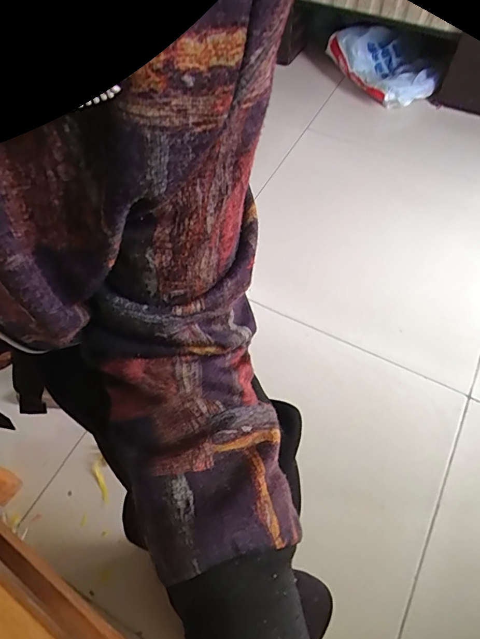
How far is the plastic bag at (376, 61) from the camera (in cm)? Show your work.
Endpoints: (345, 28), (426, 99)
Actual size ≈ 30.4 cm
Size in pixels = √((426 − 345)² + (99 − 28)²) = 108 px
Focal length ≈ 420 px
Depth = focal length × actual size / size in pixels = 420 × 30.4 / 108 = 118.2 cm
